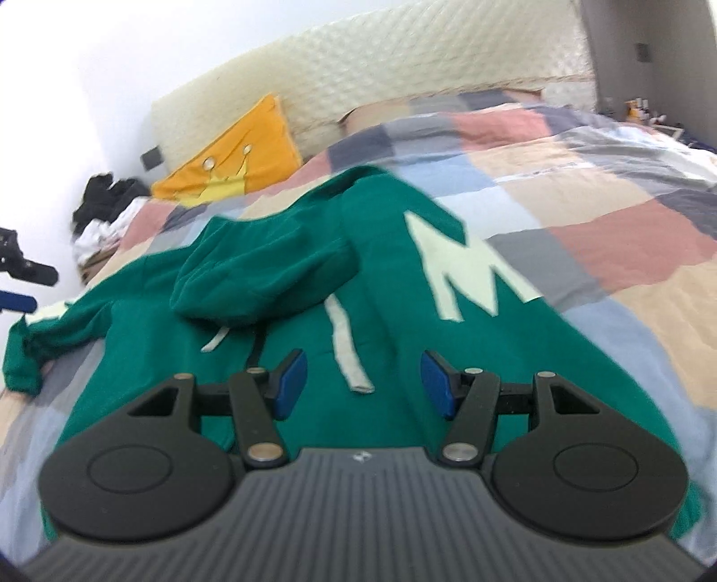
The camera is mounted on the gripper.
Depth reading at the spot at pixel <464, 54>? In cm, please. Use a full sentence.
The camera sees the spot at pixel <464, 54> at a depth of 92.1 centimeters.
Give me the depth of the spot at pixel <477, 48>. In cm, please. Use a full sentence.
Along the camera's viewing axis, the spot at pixel <477, 48> is 90.3 centimeters out.
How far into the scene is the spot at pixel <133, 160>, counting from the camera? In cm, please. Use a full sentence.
Relative to the camera, the spot at pixel <133, 160> sits at a depth of 125.1 centimeters.
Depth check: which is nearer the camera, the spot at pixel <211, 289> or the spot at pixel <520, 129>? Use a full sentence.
In the depth comparison of the spot at pixel <211, 289> and the spot at pixel <520, 129>, the closer one is the spot at pixel <211, 289>.
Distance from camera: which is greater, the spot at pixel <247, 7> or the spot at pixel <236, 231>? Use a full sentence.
Measured from the camera, the farther of the spot at pixel <247, 7> and the spot at pixel <236, 231> is the spot at pixel <247, 7>.
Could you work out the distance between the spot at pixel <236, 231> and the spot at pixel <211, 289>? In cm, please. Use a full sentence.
The spot at pixel <236, 231> and the spot at pixel <211, 289> sit about 21.7 centimeters from each other.
